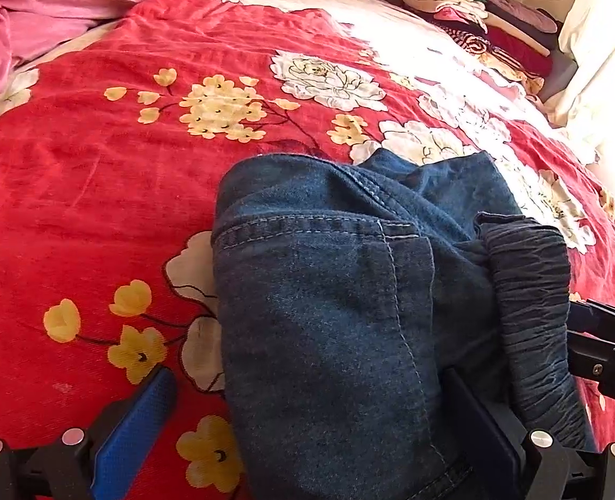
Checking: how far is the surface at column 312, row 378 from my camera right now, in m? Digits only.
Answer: 0.077
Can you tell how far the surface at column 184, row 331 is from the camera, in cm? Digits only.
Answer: 11.1
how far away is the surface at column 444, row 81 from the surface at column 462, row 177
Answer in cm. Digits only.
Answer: 34.0
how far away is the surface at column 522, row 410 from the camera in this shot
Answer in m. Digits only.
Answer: 0.081
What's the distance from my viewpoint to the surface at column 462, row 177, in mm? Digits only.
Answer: 175
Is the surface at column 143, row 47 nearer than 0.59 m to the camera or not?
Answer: Yes
